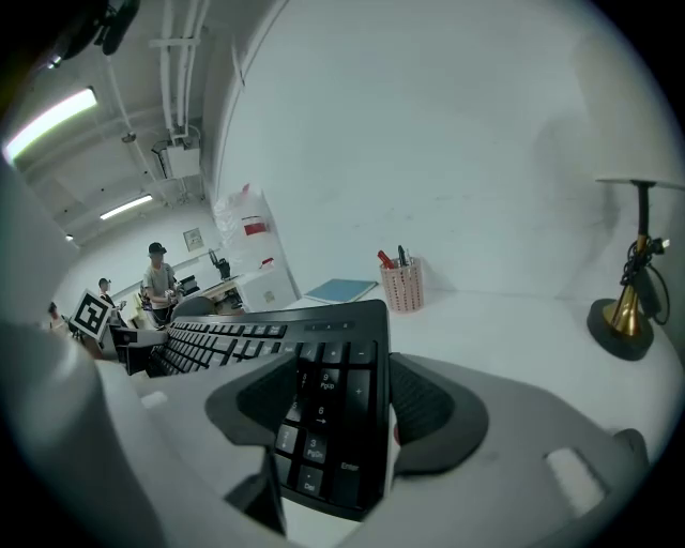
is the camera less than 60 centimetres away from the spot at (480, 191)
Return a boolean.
True

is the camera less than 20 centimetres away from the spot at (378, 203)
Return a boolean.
False

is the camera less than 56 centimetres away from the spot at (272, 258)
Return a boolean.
False

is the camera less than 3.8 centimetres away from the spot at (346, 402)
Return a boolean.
False

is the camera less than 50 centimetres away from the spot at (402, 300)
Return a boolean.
True

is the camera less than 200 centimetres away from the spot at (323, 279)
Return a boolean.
True

